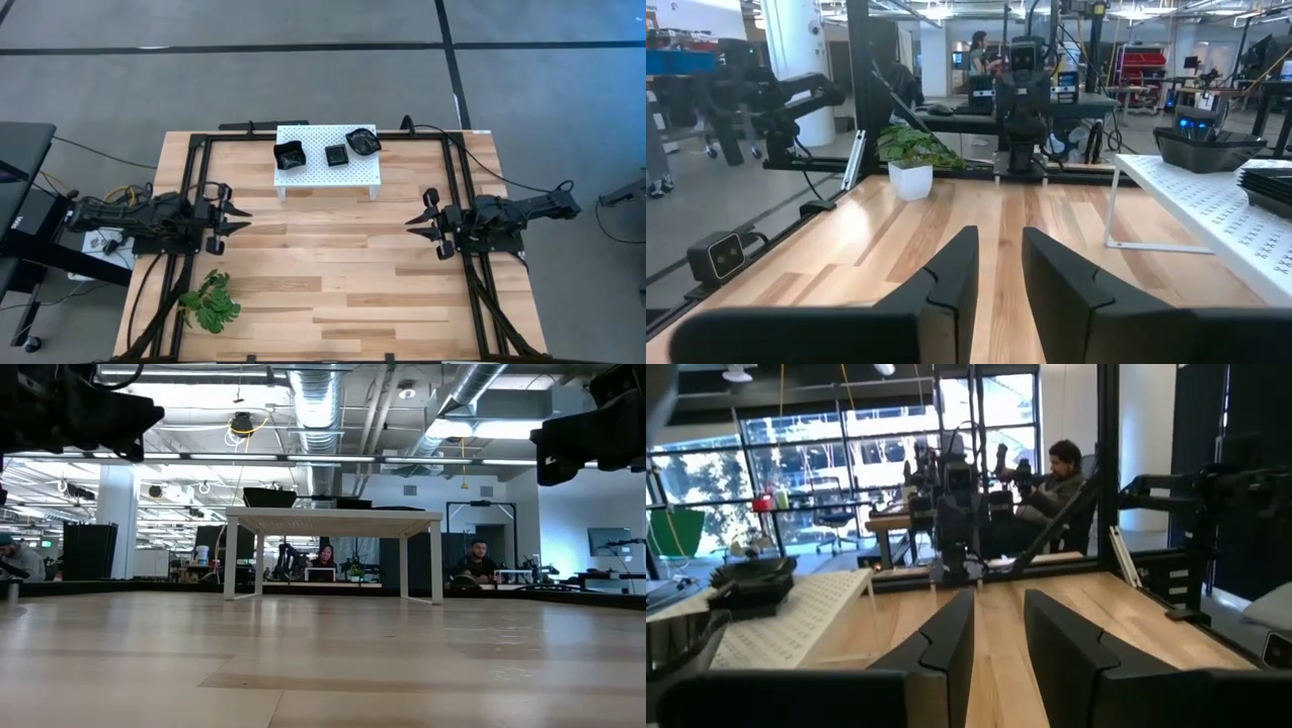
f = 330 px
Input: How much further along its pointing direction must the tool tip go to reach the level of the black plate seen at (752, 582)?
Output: 8.7in
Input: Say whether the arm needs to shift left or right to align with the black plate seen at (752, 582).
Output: left
